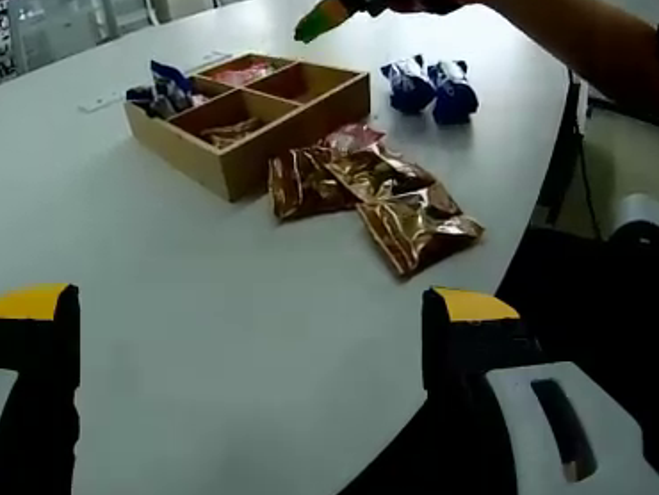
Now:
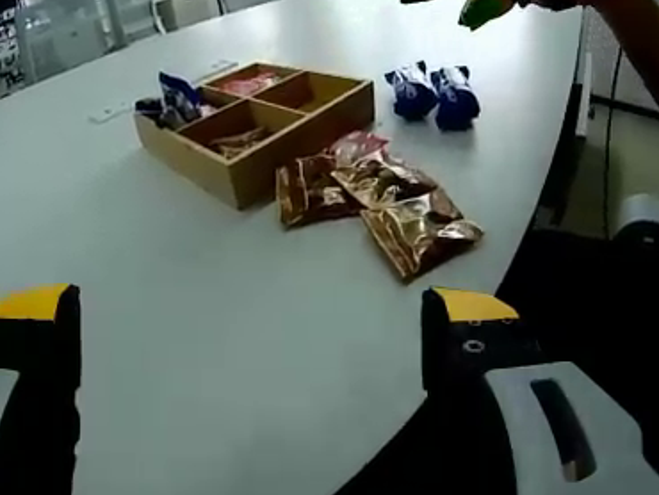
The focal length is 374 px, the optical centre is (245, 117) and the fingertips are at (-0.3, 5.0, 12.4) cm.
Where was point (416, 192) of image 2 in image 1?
[414, 186]
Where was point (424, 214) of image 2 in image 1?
[422, 209]
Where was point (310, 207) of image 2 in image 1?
[305, 200]
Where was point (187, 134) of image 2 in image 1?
[178, 123]
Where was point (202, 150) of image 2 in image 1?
[193, 140]
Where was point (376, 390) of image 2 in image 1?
[375, 387]
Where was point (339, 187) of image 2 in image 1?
[334, 180]
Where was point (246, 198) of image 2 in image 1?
[238, 189]
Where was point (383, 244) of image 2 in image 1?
[380, 240]
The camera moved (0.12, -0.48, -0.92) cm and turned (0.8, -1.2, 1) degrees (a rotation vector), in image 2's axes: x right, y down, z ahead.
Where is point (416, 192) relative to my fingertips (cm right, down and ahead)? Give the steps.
In image 1: (414, 186)
Lens distortion: too large to triangulate
Estimated depth: about 26.9 cm
Right of the camera: about 13.5 cm
Down from the camera: about 5.9 cm
Offset = (right, down, depth) - fingertips = (13.5, 5.9, 26.9) - (-0.3, 5.0, 12.4) = (13.8, 0.9, 14.5) cm
Between the fingers? no
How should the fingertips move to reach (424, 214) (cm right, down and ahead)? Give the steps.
In image 1: (422, 209)
Lens distortion: too large to triangulate
Estimated depth: about 24.0 cm
Right of the camera: about 12.9 cm
Down from the camera: about 6.9 cm
Offset = (right, down, depth) - fingertips = (12.9, 6.9, 24.0) - (-0.3, 5.0, 12.4) = (13.2, 1.9, 11.6) cm
Between the fingers? no
